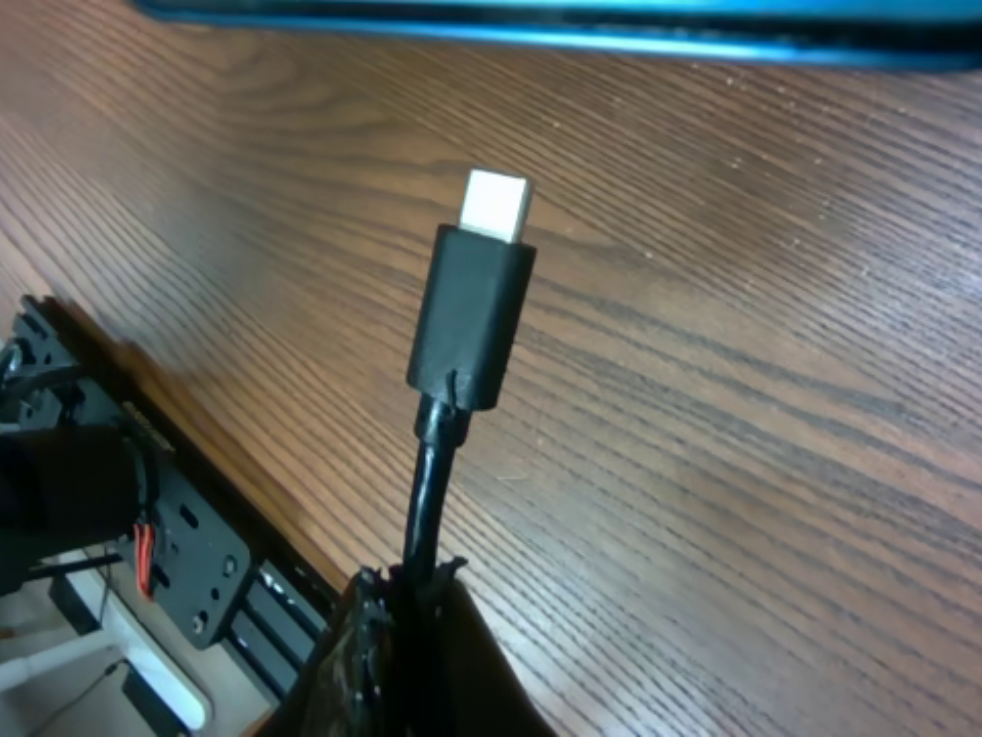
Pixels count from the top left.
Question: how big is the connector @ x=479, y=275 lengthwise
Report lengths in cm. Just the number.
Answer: 2.9

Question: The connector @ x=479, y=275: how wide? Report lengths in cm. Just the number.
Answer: 1.2

